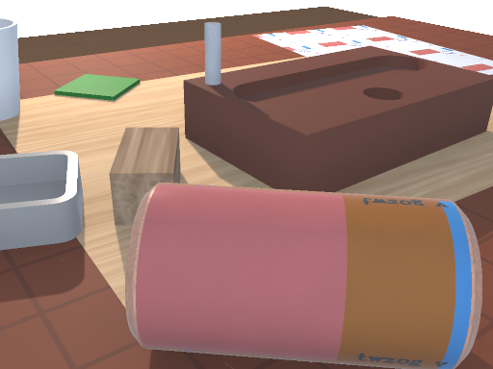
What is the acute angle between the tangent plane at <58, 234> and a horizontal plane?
Approximately 90 degrees
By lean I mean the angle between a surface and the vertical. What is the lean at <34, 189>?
Approximately 90 degrees
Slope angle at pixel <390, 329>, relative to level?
Approximately 83 degrees
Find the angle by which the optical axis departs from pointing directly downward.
Approximately 63 degrees
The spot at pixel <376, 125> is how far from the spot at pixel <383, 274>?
Approximately 18.4 cm
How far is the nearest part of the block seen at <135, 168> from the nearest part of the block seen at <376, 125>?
Approximately 3.6 cm
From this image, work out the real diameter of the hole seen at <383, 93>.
Approximately 2.9 cm
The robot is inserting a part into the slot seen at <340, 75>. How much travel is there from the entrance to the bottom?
Approximately 1.0 cm
